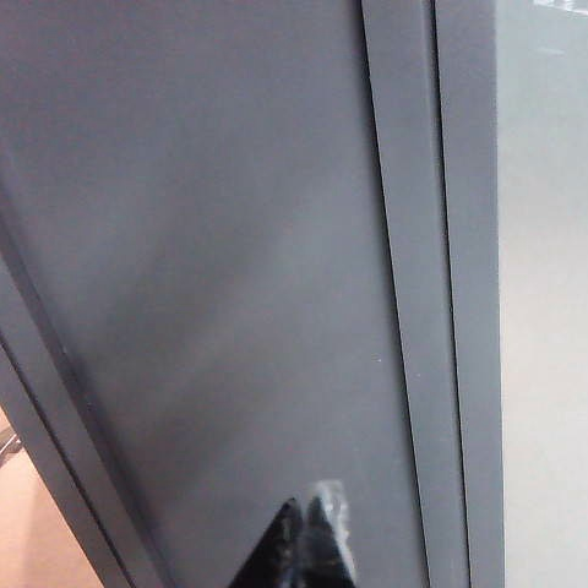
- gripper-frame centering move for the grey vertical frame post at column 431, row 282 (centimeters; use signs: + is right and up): (4.4, -7.1)
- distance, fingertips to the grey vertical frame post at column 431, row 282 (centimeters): 21.4
